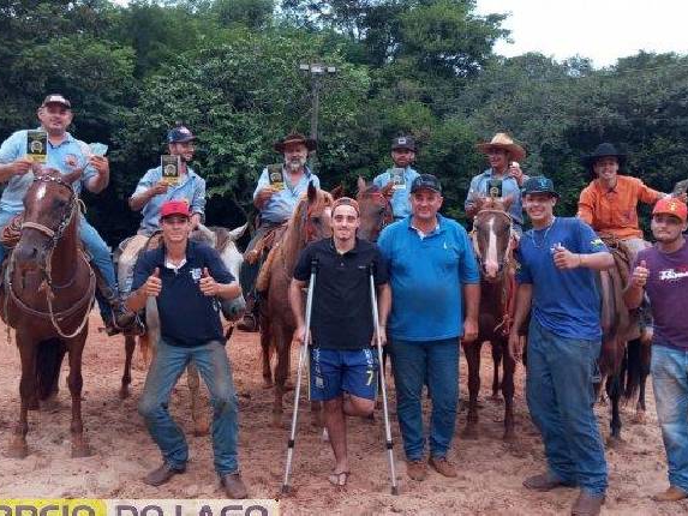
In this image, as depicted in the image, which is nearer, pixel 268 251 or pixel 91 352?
pixel 268 251

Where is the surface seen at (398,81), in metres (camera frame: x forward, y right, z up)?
(31.41, 2.40, 7.86)

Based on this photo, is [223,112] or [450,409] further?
[223,112]

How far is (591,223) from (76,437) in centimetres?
581

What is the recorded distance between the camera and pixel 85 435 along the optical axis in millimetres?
7156

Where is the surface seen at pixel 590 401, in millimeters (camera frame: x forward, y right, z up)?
(5496, 1908, -1112)

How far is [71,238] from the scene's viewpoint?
6.13 metres

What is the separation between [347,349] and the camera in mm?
5590

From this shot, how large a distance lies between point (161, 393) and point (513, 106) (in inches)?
904

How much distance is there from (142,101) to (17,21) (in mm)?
4759

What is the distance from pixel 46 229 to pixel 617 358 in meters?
5.40

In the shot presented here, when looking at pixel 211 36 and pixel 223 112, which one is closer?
pixel 223 112

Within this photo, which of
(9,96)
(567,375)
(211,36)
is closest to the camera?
(567,375)

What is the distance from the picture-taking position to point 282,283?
736 cm

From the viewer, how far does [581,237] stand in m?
5.61

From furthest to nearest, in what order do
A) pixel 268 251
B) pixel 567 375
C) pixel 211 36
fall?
pixel 211 36 → pixel 268 251 → pixel 567 375

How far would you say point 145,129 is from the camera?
80.5 feet

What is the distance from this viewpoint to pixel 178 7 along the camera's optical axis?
35.2 metres

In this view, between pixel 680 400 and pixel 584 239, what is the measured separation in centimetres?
144

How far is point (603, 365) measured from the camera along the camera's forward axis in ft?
22.7

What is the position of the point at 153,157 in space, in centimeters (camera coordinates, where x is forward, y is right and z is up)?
(2547, -689, 362)

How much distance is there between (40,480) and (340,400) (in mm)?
2615

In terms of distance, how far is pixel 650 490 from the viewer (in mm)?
5977
